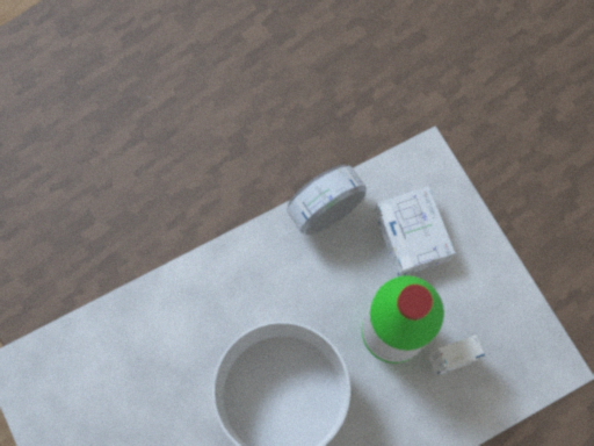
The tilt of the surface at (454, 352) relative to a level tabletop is 0°.
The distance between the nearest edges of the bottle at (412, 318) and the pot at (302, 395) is 3.6 centimeters.
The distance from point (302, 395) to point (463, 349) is 17.3 centimeters.
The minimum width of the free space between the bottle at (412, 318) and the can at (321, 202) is 10.0 centimeters.
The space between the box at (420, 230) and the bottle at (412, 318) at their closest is 2.5 centimeters.
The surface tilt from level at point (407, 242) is 0°.
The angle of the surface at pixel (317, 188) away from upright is 76°.
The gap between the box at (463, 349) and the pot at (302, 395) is 9.4 centimeters.
